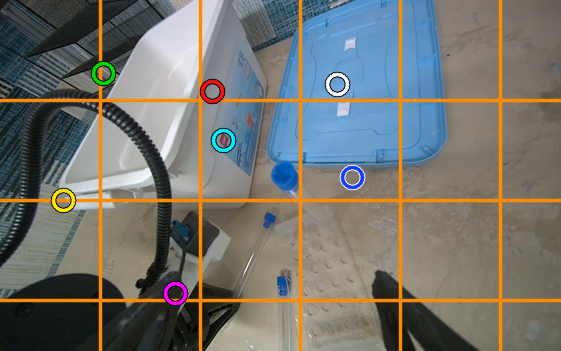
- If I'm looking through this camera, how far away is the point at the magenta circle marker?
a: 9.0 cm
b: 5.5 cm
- a
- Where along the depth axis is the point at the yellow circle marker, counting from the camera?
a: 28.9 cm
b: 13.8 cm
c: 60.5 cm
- c
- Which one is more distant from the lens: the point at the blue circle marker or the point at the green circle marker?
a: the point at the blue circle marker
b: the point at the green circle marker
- b
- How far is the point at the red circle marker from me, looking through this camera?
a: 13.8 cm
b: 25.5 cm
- b
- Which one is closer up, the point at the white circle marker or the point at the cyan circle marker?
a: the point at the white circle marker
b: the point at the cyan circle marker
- b
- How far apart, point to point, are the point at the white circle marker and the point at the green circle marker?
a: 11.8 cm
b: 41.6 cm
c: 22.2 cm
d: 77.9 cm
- d
